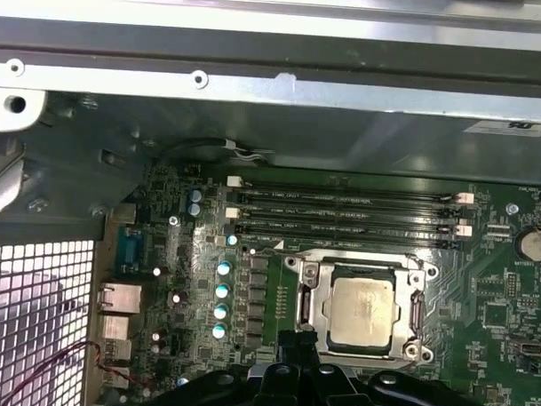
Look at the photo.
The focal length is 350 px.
Question: Please determine how far apart the spot at pixel (481, 167) and the spot at pixel (124, 244) are. Report lengths in cm. Answer in a sentence.
Answer: distance from the spot at pixel (481, 167) to the spot at pixel (124, 244) is roughly 22.3 cm

Question: Please report the distance between the lens and the spot at pixel (204, 349). Report lengths in cm. Answer in a sentence.
Answer: The spot at pixel (204, 349) sits 23.4 cm from the camera.

Question: From this vantage point, how far off is the spot at pixel (205, 319) (cm)? Answer in a sentence.
Answer: The spot at pixel (205, 319) is at a depth of 23.6 cm.

Question: need distance the spot at pixel (204, 349) to the spot at pixel (268, 333)
Report lengths in cm. Answer in a sentence.
Answer: The segment joining the spot at pixel (204, 349) and the spot at pixel (268, 333) has a length of 4.4 cm.

Question: I want to know how far the spot at pixel (268, 333) is from the camera. Report lengths in cm. Answer in a sentence.
Answer: The spot at pixel (268, 333) lies at roughly 23.4 cm from the camera.

Question: How far is the spot at pixel (377, 344) away from the spot at pixel (457, 219) (cm)? Answer in a sentence.
Answer: The 3D distance between the spot at pixel (377, 344) and the spot at pixel (457, 219) comes to 9.5 cm.

